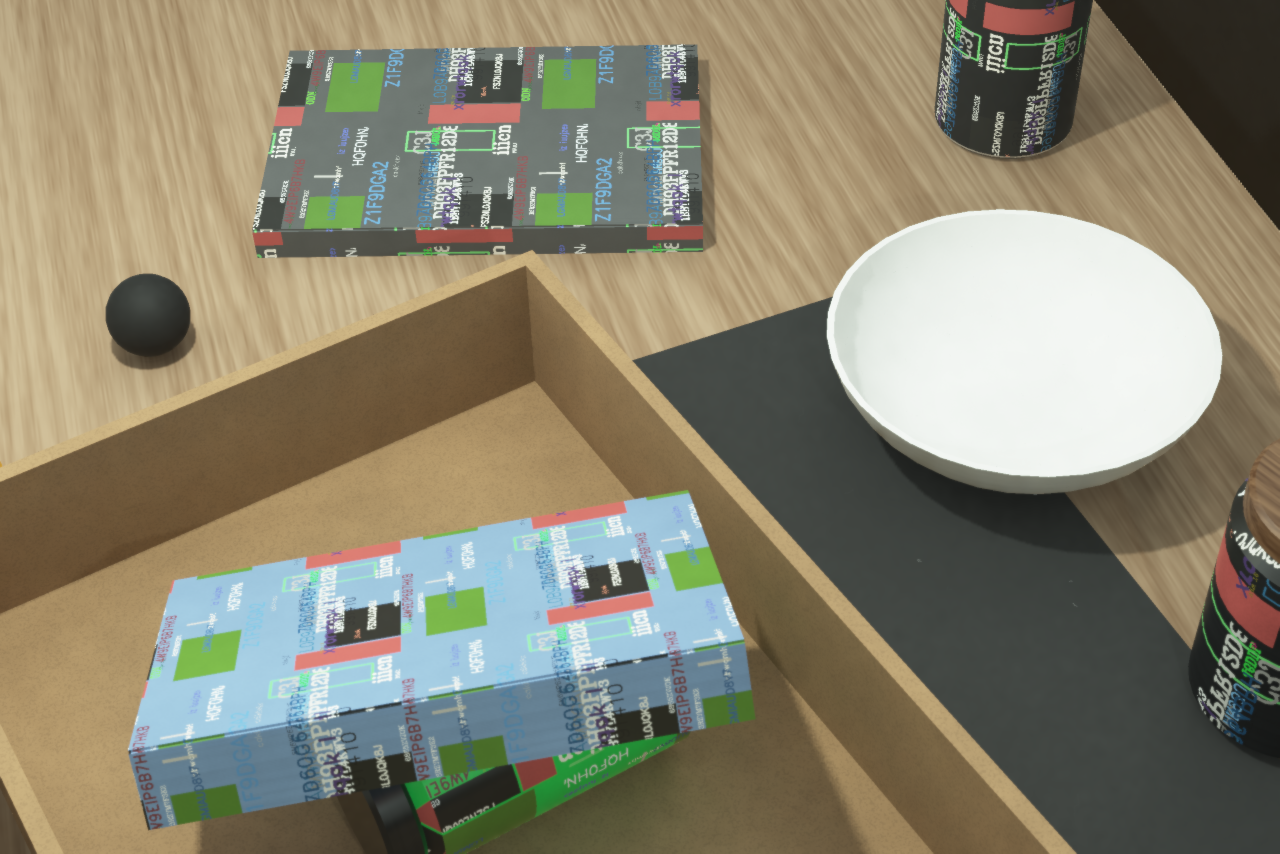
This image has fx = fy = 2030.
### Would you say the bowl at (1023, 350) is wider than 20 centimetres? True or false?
False.

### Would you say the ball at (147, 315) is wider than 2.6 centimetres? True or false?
True.

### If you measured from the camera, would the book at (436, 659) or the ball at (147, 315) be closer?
The book.

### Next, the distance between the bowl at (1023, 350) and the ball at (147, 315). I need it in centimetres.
About 41.4 centimetres.

